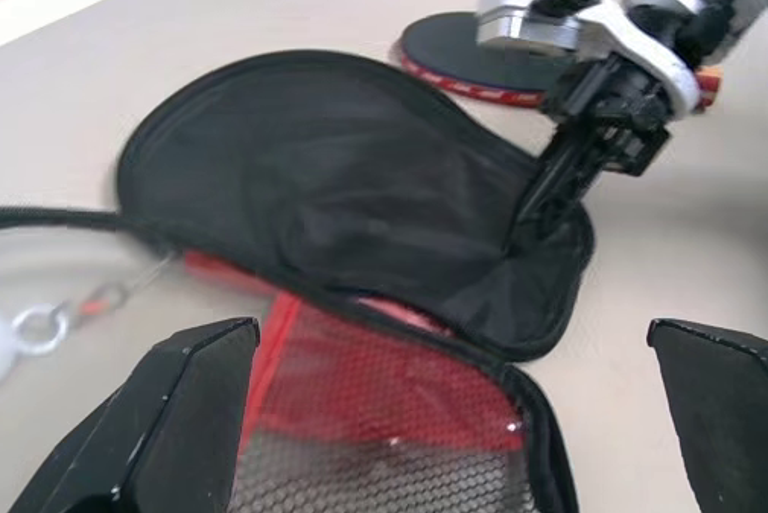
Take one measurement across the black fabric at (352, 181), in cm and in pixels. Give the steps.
Actual span ~ 28.0 cm
Opposite edges: (151, 114), (587, 259)
Span in pixels = sqrt((587 - 151)**2 + (259 - 114)**2) = 459 px
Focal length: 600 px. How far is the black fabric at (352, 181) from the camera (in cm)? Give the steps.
Depth = focal length * actual span / span in pixels = 600 * 28.0 / 459 = 36.6 cm
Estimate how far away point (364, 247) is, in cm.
31.2
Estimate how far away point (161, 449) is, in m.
0.065
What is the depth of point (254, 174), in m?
0.343
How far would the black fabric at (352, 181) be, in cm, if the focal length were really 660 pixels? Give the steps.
Depth = focal length * actual span / span in pixels = 660 * 28.0 / 459 = 40.3 cm
